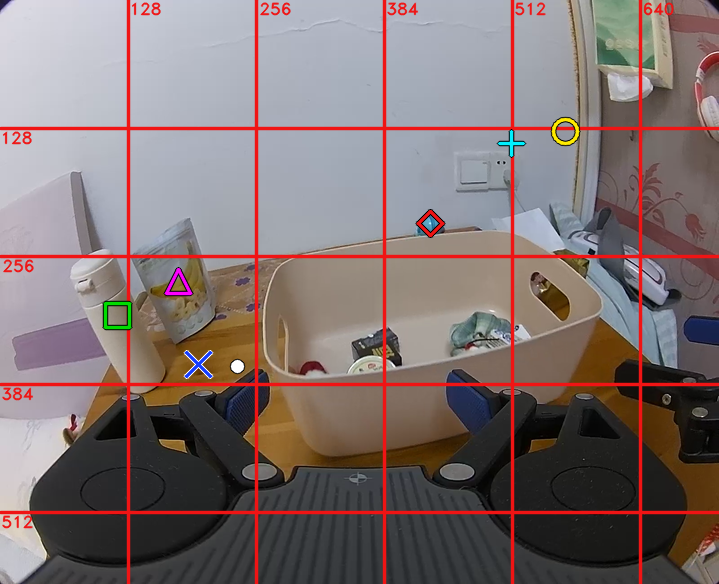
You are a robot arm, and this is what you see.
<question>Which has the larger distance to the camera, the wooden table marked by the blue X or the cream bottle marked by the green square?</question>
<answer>The wooden table</answer>
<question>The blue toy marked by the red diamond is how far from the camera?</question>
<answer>609 mm</answer>
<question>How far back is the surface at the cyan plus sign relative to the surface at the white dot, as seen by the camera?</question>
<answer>268 mm</answer>
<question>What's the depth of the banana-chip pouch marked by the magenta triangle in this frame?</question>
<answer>433 mm</answer>
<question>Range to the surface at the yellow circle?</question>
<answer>671 mm</answer>
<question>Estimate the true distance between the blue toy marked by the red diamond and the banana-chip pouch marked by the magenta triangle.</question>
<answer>446 mm</answer>
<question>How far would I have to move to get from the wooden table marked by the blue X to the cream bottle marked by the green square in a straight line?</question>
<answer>132 mm</answer>
